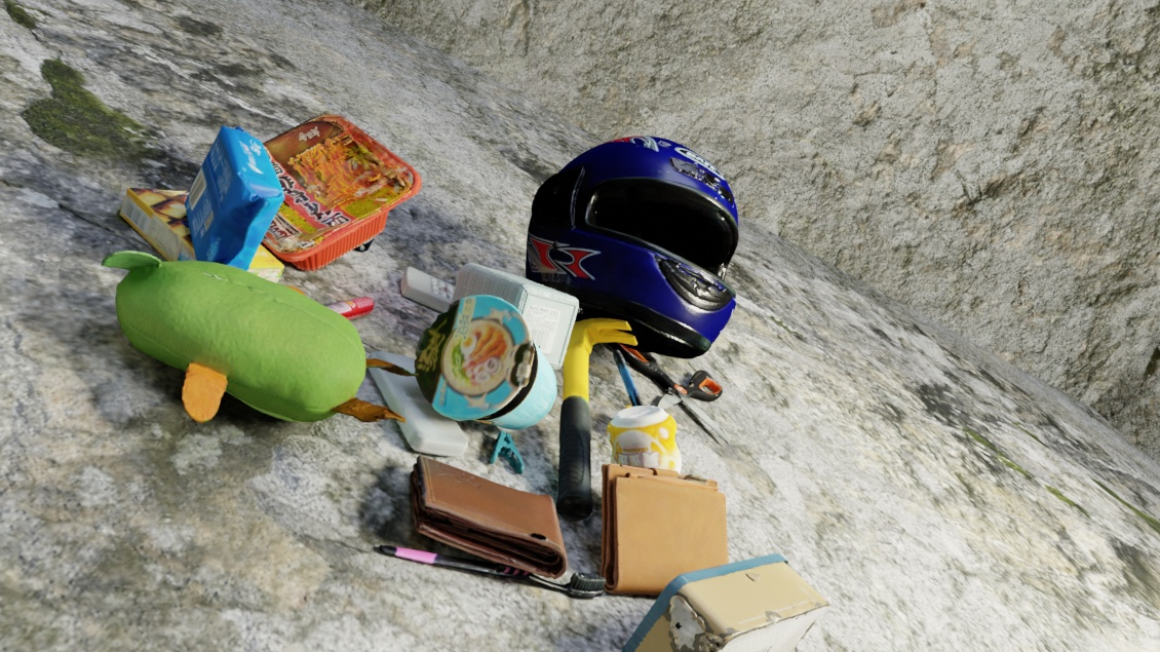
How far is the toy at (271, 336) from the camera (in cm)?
72.6
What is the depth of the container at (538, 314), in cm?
97.7
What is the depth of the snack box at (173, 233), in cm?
89.3
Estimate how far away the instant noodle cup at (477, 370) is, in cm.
85.0
